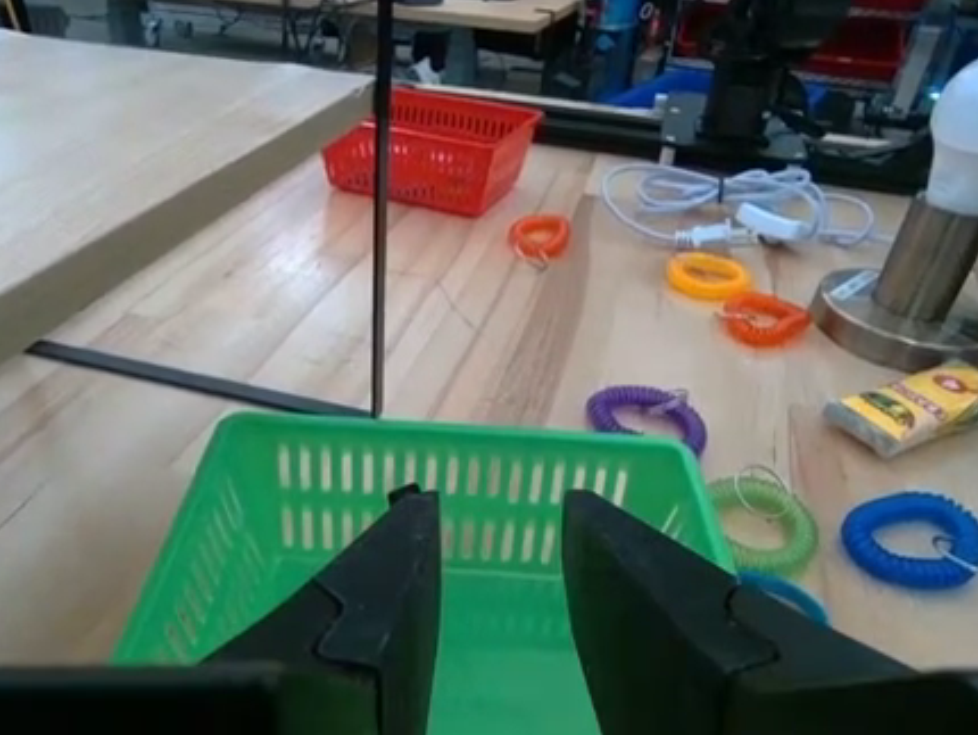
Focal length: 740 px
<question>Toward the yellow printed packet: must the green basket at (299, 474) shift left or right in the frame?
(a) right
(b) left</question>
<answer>a</answer>
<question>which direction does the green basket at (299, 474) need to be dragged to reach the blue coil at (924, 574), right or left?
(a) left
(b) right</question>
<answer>b</answer>
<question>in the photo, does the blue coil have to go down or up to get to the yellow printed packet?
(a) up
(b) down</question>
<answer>a</answer>
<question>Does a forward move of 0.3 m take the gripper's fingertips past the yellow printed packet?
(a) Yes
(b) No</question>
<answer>a</answer>
